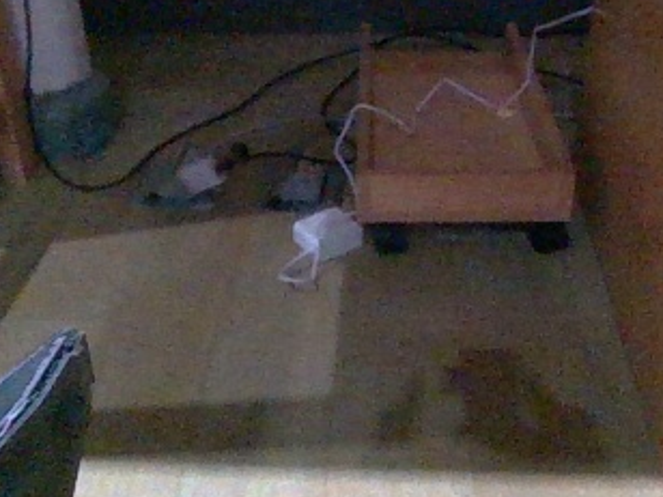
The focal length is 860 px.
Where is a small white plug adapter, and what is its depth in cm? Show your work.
Location: (326, 235)
Opposite edges: (297, 246), (355, 223)
Size in the image = √((355 − 297)² + (246 − 223)²) = 62 px
True size ≈ 7.5 cm
Distance = focal length × true size ÷ size in the image = 860 × 7.5 ÷ 62 = 104.0 cm
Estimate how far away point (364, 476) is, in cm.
74.7
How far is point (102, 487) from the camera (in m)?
0.74
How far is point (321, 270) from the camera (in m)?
0.99
